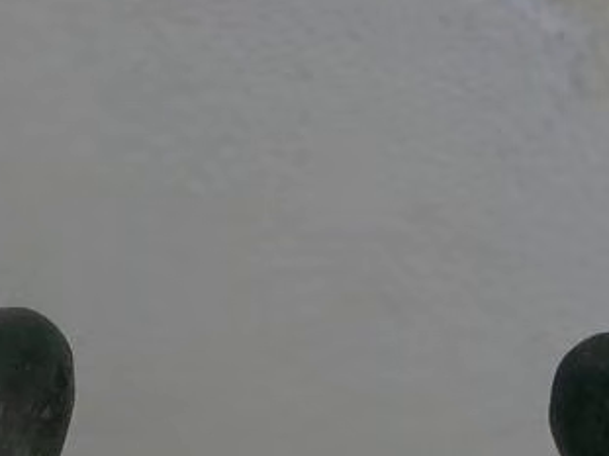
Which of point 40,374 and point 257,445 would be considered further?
point 257,445

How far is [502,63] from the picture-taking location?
293 mm

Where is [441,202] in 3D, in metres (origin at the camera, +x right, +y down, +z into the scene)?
(0.053, -0.010, 0.318)

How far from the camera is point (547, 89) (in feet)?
0.974

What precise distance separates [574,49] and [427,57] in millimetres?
51

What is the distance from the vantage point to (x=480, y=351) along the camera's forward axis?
0.353 m

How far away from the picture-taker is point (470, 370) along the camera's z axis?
358mm

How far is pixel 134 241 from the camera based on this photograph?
328 millimetres

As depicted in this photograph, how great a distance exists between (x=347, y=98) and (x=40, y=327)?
0.708 feet

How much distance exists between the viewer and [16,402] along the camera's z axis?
0.081m

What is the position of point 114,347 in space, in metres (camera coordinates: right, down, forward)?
(-0.085, 0.053, 0.353)

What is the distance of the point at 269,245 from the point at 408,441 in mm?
124

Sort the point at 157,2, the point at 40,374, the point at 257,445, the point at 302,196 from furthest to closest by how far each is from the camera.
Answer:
the point at 257,445
the point at 302,196
the point at 157,2
the point at 40,374

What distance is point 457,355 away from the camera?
0.353m

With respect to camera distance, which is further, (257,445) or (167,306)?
(257,445)

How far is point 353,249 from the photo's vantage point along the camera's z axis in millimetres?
329

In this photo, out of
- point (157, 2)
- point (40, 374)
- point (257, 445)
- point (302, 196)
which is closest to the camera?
point (40, 374)

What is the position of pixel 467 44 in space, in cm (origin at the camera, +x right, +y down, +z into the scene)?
(5.6, -6.4, 29.0)

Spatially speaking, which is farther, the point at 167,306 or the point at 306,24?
the point at 167,306

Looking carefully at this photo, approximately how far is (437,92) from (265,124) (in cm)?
6.4

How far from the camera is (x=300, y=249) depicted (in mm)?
329

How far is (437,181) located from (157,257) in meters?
0.117

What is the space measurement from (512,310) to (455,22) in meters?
0.125
